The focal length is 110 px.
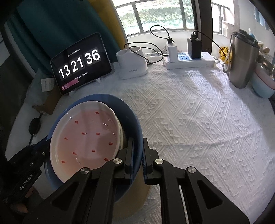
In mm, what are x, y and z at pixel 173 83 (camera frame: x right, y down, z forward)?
(105, -80, 271)

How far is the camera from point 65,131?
0.479ft

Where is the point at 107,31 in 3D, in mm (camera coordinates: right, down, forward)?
(-102, -284, 279)

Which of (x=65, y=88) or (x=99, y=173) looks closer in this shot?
(x=99, y=173)

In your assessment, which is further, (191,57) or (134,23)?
(134,23)

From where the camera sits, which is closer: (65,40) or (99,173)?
(99,173)

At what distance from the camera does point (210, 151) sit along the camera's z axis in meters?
0.153

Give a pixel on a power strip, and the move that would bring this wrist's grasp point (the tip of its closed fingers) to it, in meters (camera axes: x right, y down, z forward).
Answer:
(189, 60), offset (0.169, -0.202, 0.149)

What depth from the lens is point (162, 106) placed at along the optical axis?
239 millimetres

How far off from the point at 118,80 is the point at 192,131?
269 millimetres

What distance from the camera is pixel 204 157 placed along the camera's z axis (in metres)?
0.151

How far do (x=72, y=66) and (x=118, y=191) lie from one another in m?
0.423

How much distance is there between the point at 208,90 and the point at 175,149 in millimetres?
182

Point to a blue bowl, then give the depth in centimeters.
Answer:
(130, 117), 12.2 centimeters

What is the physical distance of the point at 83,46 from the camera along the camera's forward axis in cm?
30.3

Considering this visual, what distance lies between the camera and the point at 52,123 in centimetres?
31.2

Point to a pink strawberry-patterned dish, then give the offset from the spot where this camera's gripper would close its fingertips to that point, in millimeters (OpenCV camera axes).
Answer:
[89,138], offset (-82, 8, 38)

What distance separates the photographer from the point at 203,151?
0.157m

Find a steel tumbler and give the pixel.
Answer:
[240,60]

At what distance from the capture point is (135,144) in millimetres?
105

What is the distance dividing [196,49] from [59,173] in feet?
1.415
